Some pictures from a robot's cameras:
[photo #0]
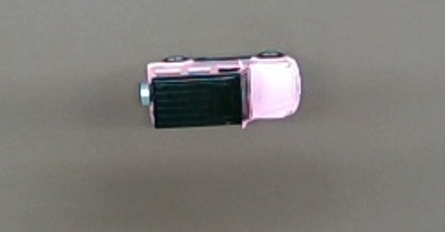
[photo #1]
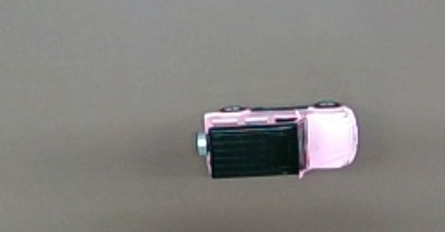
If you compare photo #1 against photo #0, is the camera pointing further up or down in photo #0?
down

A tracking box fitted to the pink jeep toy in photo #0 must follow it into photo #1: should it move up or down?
down

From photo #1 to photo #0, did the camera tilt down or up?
down

